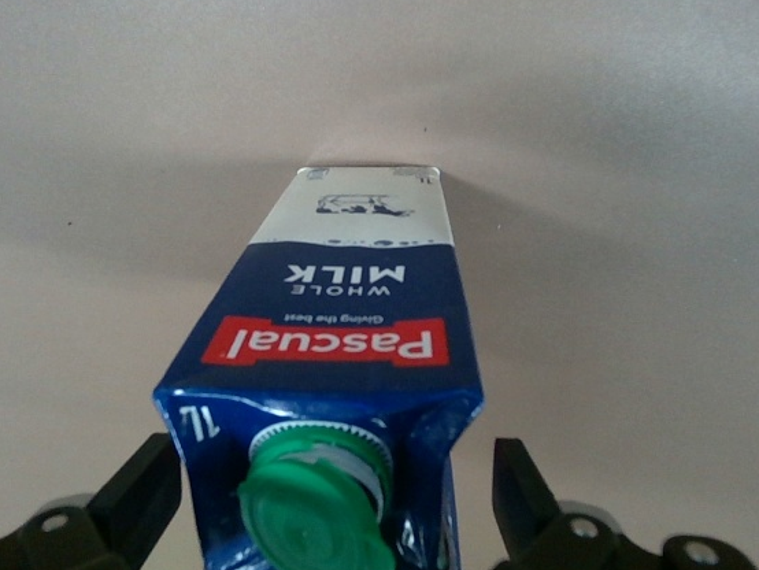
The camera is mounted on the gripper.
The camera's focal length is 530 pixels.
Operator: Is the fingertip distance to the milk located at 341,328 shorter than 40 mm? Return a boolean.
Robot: false
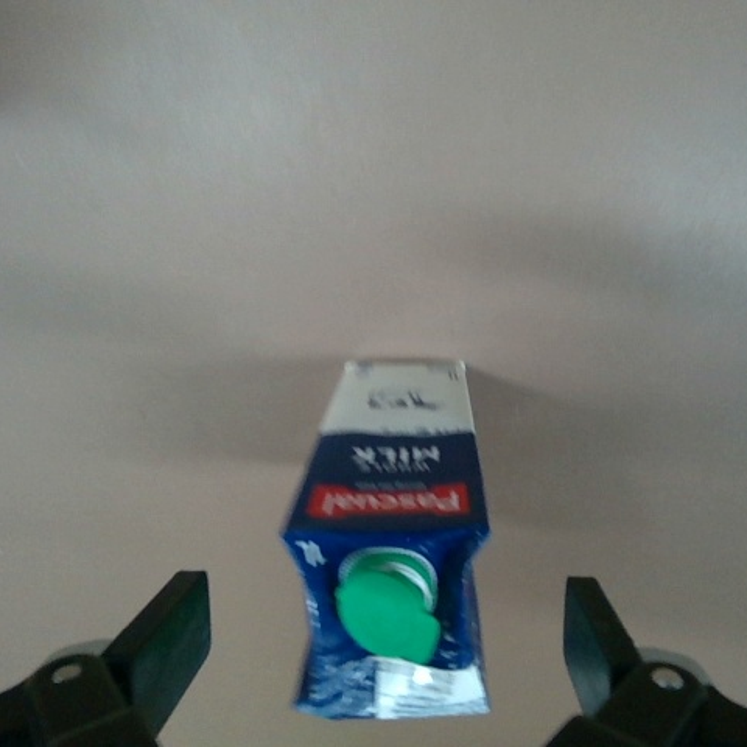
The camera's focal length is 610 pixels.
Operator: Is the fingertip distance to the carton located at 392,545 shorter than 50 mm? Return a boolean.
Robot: true
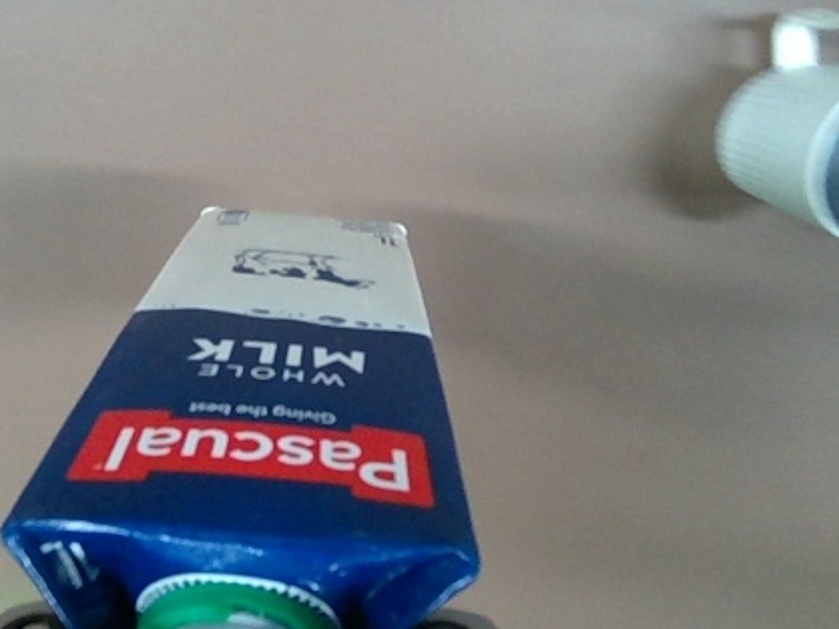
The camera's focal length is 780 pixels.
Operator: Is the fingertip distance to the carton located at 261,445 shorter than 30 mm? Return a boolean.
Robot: false
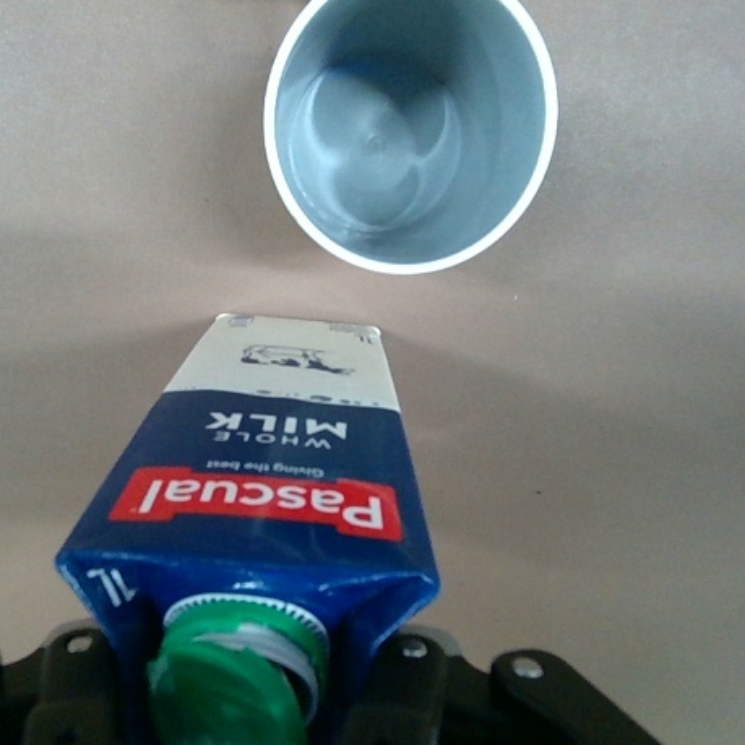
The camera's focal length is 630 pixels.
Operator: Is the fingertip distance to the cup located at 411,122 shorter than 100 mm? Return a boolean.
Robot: false
